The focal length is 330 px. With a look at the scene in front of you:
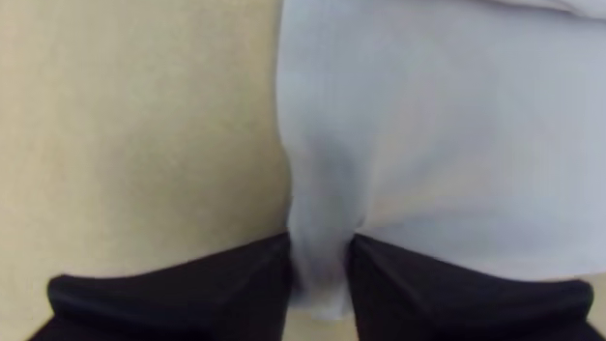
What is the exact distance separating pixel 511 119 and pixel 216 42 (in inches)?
4.53

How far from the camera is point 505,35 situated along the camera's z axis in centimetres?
10.3

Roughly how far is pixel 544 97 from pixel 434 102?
5.4 cm

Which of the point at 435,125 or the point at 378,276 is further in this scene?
the point at 435,125

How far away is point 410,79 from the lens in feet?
0.360

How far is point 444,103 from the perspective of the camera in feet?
0.367

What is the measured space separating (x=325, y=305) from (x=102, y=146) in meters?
0.105

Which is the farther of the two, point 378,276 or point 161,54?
point 161,54

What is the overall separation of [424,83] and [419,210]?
47mm

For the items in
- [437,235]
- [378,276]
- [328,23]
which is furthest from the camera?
[437,235]

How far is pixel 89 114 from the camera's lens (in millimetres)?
105

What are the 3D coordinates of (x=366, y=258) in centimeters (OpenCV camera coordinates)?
(1.7, 2.4, 8.6)

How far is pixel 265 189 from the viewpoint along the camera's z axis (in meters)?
0.114

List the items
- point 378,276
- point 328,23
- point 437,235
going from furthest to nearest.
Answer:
1. point 437,235
2. point 328,23
3. point 378,276

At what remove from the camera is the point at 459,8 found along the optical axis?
0.101 meters

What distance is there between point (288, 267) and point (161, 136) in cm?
6.2

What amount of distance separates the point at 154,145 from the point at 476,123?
118mm

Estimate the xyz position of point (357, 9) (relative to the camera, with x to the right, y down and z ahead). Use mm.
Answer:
(18, -54, 102)

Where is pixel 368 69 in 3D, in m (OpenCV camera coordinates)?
(0.022, -0.035, 0.108)

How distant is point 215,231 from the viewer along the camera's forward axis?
0.117 m

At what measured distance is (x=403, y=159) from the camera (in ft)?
0.378

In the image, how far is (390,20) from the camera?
0.343ft
